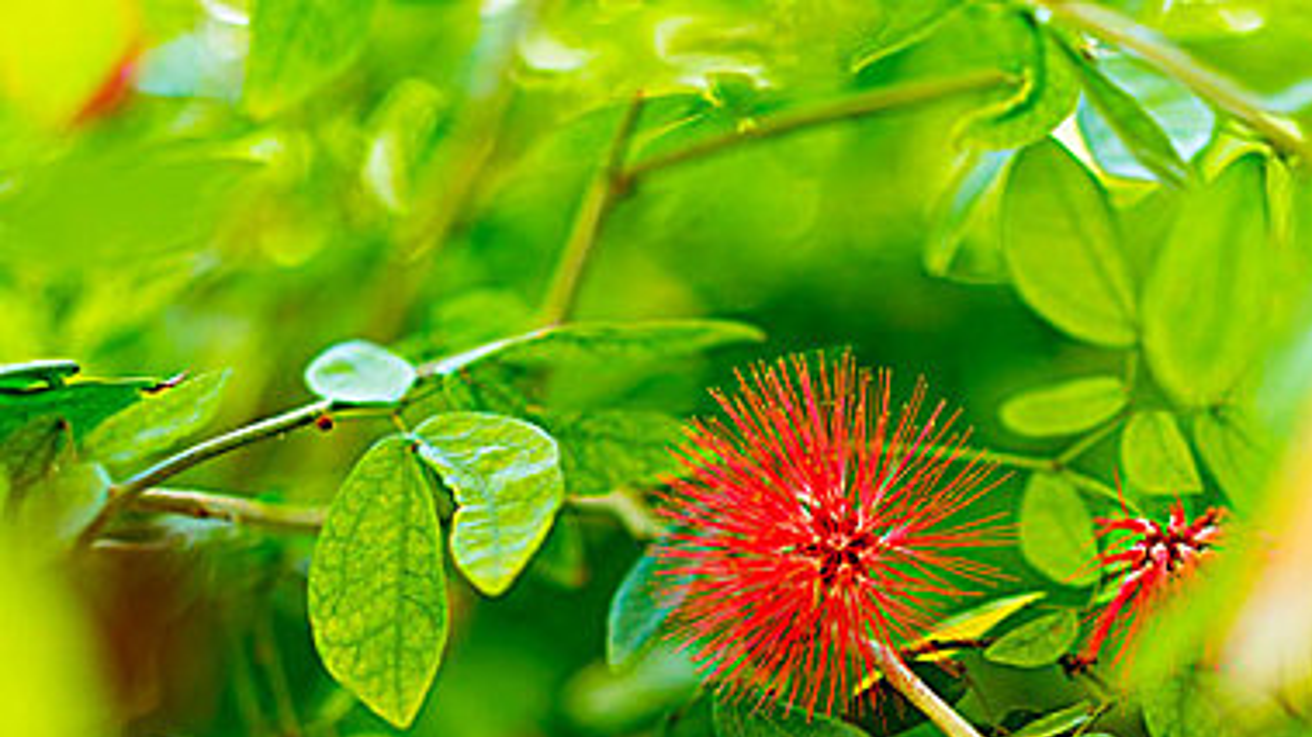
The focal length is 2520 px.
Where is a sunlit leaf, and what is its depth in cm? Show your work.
Pixel: (493, 489)
Edge pixels: (475, 413), (514, 579)
Size in pixels = √((514 − 475)² + (579 − 413)²) = 171 px
Real size ≈ 2.4 cm
Distance = focal length × real size ÷ size in pixels = 2520 × 2.4 ÷ 171 = 35.4 cm
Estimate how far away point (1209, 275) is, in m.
0.401
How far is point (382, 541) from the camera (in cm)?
36.8
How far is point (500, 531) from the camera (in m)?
0.344
